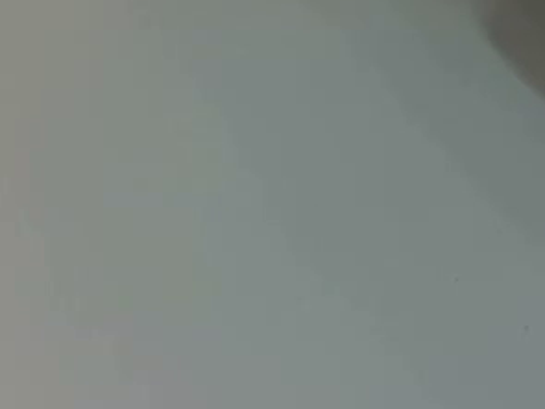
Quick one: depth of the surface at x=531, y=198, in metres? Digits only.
0.534
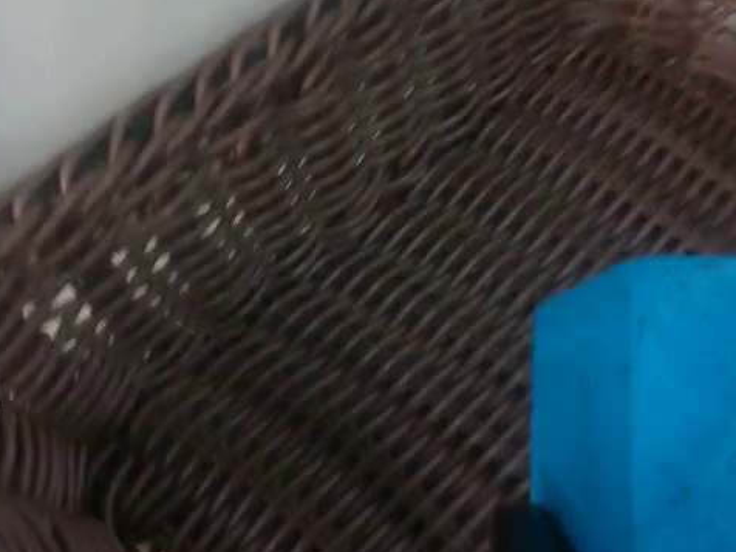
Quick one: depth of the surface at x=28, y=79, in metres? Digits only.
0.245
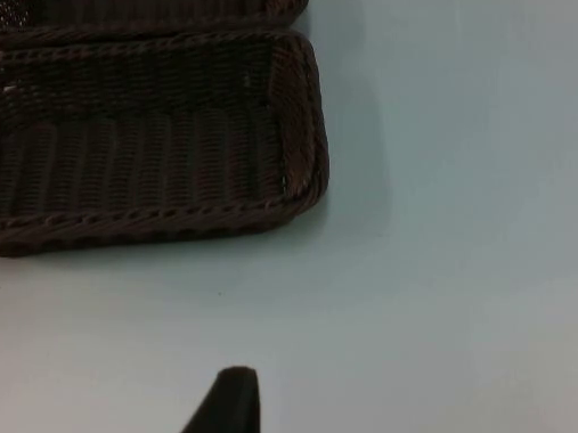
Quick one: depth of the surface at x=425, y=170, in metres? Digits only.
0.537
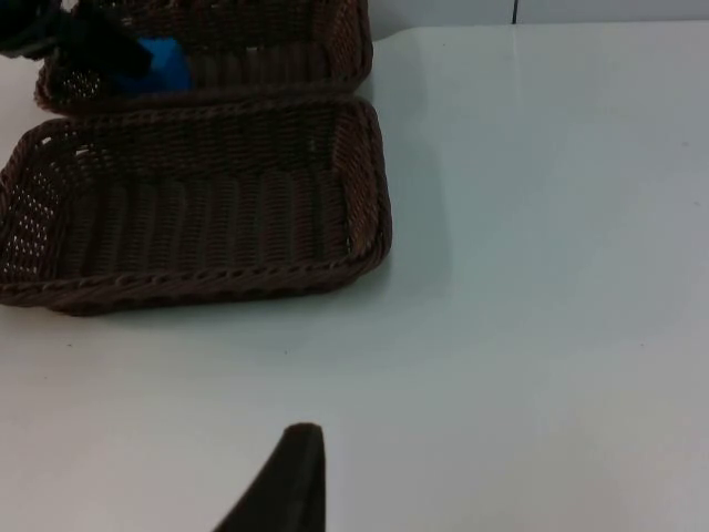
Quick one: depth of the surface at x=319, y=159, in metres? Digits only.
0.579
